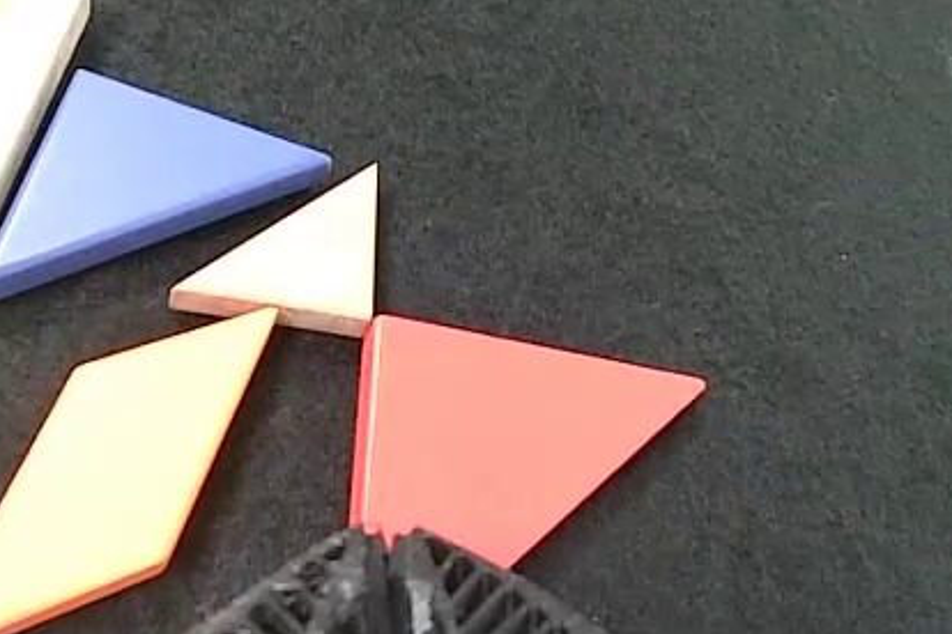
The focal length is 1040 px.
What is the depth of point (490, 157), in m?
0.21
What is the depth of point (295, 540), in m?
0.17
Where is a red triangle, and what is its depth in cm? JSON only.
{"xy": [484, 433], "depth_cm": 17.9}
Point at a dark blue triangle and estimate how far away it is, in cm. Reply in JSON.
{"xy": [129, 184], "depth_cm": 17.7}
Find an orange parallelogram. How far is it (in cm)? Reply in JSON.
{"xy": [106, 481], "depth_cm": 15.7}
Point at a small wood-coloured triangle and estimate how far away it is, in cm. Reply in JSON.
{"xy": [302, 265], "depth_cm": 18.3}
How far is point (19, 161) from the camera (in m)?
0.18
